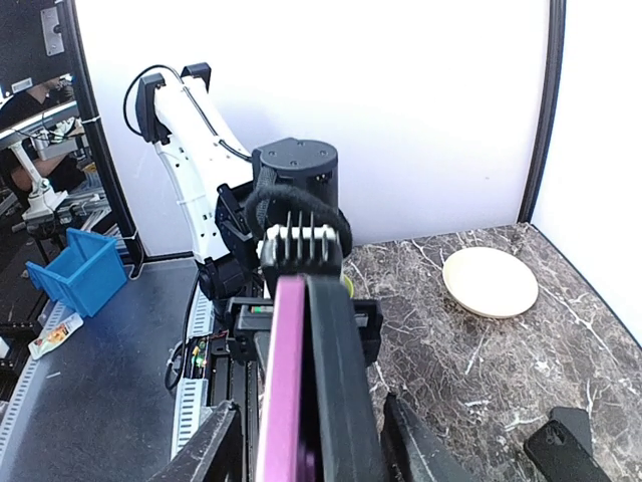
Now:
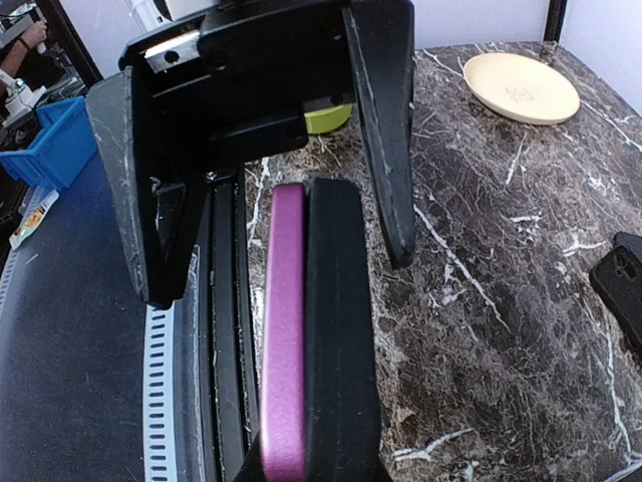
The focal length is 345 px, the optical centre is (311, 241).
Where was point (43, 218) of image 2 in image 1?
[66, 339]
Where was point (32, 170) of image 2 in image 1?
[60, 291]
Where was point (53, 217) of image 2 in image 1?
[76, 341]
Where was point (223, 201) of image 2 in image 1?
[239, 372]
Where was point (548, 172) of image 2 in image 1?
[501, 361]
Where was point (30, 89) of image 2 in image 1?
[53, 191]
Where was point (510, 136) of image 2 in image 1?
[474, 329]
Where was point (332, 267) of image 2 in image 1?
moved
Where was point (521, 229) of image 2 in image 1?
[472, 412]
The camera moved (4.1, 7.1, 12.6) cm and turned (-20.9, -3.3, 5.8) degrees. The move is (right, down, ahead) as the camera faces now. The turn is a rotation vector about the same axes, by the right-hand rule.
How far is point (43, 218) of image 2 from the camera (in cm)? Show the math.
Match in image 1: (66, 339)
Lens distortion: too large to triangulate
Depth by eye ~ 50.4 cm
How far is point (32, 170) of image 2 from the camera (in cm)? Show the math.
Match in image 1: (60, 291)
Lens distortion: too large to triangulate
Depth by eye ~ 50.0 cm
